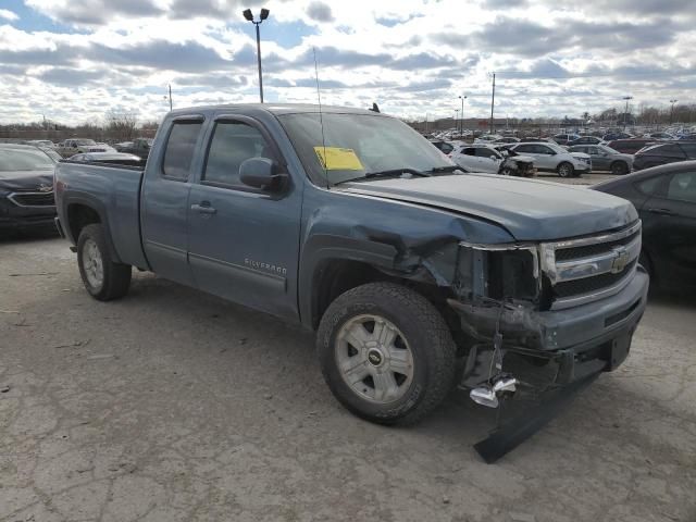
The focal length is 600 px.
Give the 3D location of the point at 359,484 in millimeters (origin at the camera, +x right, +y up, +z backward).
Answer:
(56, -1096, -2938)

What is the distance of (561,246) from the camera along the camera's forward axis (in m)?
3.01

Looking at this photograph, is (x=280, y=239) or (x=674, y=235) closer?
(x=280, y=239)

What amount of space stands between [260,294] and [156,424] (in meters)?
1.08

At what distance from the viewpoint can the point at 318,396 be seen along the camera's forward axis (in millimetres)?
3924

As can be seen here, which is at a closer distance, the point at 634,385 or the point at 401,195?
the point at 401,195

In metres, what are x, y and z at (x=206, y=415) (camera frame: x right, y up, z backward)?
(-0.86, -0.94, -3.64)

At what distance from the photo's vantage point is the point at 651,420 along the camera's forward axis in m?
3.59

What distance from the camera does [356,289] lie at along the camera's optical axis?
3.49 m

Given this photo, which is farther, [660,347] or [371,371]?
[660,347]

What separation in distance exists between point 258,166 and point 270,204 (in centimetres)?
30

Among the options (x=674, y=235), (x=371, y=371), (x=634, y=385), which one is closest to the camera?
(x=371, y=371)

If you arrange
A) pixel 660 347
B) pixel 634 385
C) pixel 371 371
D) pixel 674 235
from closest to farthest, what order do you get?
pixel 371 371 → pixel 634 385 → pixel 660 347 → pixel 674 235

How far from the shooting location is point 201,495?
112 inches

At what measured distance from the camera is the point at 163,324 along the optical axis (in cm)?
537

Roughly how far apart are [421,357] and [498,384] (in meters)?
0.43

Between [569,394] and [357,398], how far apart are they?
1.20 m

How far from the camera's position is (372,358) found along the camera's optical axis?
3420 millimetres

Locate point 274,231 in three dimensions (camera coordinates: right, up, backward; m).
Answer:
(-0.48, 0.20, -3.91)

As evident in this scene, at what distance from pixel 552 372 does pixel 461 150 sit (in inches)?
872

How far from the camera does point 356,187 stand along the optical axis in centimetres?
371

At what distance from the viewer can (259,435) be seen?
3.41 m

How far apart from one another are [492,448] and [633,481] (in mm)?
688
